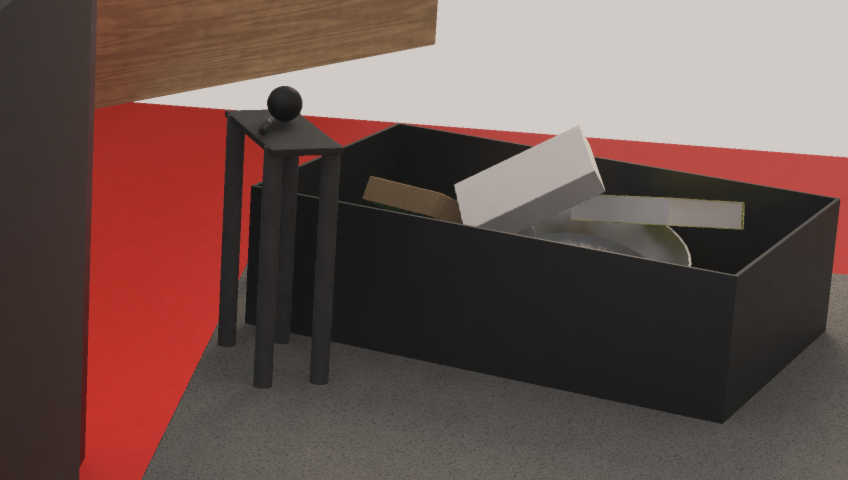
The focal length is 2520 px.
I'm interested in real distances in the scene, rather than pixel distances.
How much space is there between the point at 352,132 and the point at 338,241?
4709mm

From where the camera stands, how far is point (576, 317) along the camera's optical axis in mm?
2814

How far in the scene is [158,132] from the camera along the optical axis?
24.500 feet

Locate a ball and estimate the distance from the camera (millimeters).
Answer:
[284, 103], 2804 millimeters

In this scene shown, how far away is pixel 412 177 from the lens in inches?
130.36

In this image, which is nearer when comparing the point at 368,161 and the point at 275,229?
the point at 275,229

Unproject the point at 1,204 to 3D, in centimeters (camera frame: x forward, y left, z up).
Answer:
(289.6, 48.6, 4.1)

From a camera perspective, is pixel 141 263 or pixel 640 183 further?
pixel 141 263

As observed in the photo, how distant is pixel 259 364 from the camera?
277.8 cm

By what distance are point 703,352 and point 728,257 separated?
40.9 centimetres

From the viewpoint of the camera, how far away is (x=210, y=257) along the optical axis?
6.269m

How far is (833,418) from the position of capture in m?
2.808

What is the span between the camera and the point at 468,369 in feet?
9.474

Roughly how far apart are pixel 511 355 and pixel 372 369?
0.159m

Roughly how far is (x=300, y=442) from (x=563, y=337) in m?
0.360

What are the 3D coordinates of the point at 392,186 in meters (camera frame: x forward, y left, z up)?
(3.073, 0.038, 0.065)

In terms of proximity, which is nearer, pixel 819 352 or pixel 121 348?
pixel 819 352

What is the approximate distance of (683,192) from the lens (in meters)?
3.153
